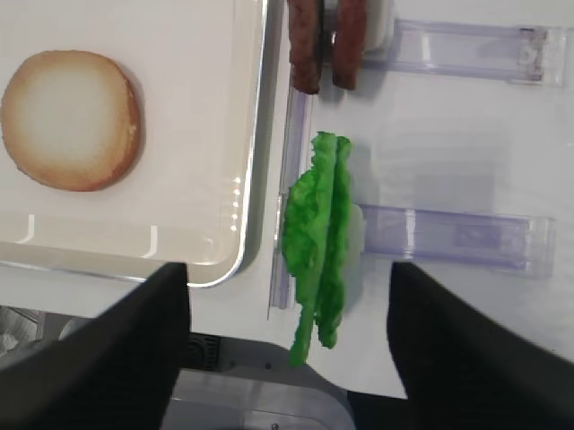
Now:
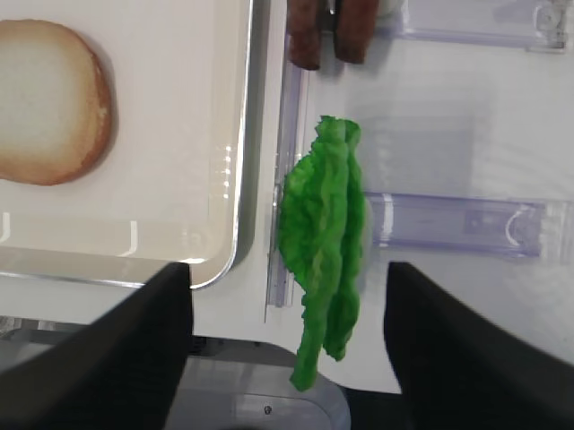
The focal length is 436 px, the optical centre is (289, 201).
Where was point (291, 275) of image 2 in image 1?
[294, 279]
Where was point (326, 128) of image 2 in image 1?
[320, 140]
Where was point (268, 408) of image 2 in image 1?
[275, 426]
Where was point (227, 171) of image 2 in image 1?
[238, 183]
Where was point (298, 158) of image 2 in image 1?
[301, 173]
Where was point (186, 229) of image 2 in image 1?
[199, 235]
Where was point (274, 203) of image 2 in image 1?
[278, 212]
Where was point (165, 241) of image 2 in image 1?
[181, 245]
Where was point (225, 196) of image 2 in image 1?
[236, 206]
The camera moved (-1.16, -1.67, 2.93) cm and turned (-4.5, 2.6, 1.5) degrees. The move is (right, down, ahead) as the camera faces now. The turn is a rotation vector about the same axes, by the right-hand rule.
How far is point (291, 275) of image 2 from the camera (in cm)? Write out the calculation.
Same point in image 1: (294, 279)
Lens distortion: small
Without the rotation = (294, 279) rotated by (4.5, -2.6, -1.5) degrees = (276, 244)
Parallax in y = 244 - 275 = -31 px
Pixels from centre = 244 - 201 = 43 px
Depth = (focal length · move down - pixels from centre · move ahead) / parallax = (436 · (-1.67) - 43 · 2.93) / (-31) = (-728.12 - 125.99) / (-31) = -854.11 / (-31) = 27.6 cm
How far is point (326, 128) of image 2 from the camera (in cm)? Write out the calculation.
Same point in image 1: (320, 140)
Lens distortion: small
Without the rotation = (320, 140) rotated by (4.5, -2.6, -1.5) degrees = (298, 104)
Parallax in x = 298 - 326 = -28 px
Pixels from centre = 298 - 289 = 9 px
Depth = (focal length · move right - pixels from centre · move ahead) / parallax = (436 · (-1.16) - 9 · 2.93) / (-28) = (-505.76 - 26.37) / (-28) = -532.13 / (-28) = 19.0 cm
